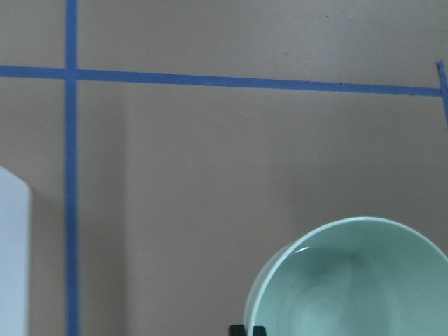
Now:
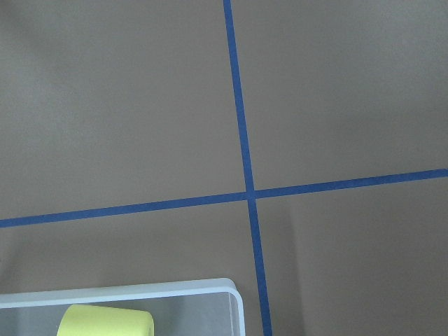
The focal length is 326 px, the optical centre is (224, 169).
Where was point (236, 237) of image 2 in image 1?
[41, 125]
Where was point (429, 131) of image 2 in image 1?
[296, 39]
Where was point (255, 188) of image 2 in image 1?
[78, 67]
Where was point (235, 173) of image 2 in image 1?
[53, 43]
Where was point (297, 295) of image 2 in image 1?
[116, 206]
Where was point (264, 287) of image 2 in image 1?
[71, 193]
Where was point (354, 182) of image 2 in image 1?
[207, 79]
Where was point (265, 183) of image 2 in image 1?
[93, 62]
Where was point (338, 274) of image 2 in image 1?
[172, 185]
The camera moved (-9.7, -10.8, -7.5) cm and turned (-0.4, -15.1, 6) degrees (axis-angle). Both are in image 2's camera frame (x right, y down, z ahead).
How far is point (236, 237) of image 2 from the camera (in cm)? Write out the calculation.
In image 1: (41, 125)
Lens distortion: small
Without the rotation = (41, 125) rotated by (0.4, 15.1, -6) degrees = (138, 140)
Shift in x = 138 - 236 = -98 px
Pixels from centre = 138 - 224 = -86 px
Depth = (focal length · move right - pixels from centre · move ahead) / shift = (326 · (-9.7) - (-86) · (-7.5)) / (-98) = (-3162.2 - 645) / (-98) = -3807.2 / (-98) = 38.8 cm
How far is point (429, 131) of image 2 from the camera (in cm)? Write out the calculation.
In image 1: (296, 39)
Lens distortion: small
Without the rotation = (296, 39) rotated by (0.4, 15.1, -6) degrees = (378, 12)
Shift in y = 12 - 131 = -119 px
Pixels from centre = 12 - 169 = -157 px
Depth = (focal length · move down - pixels from centre · move ahead) / shift = (326 · (-10.8) - (-157) · (-7.5)) / (-119) = (-3520.8 - 1177.5) / (-119) = -4698.3 / (-119) = 39.5 cm
